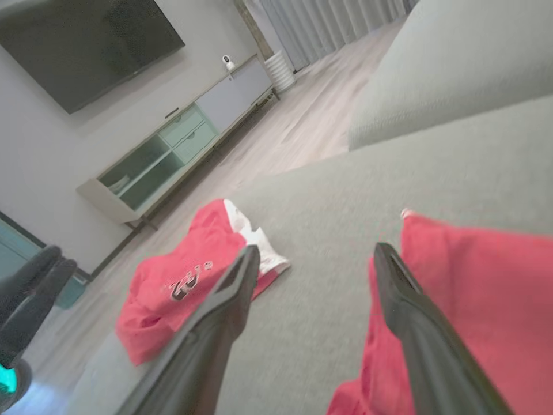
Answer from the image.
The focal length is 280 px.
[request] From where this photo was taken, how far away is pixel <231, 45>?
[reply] Looks like 3247mm.
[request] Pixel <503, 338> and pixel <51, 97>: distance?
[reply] I'd say 2632mm.
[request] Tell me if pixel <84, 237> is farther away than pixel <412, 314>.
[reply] Yes.
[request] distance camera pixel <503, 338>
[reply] About 87mm from the camera.
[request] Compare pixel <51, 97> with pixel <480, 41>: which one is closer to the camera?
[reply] Going with pixel <480, 41>.
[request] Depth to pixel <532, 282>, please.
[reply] 85mm, roughly.
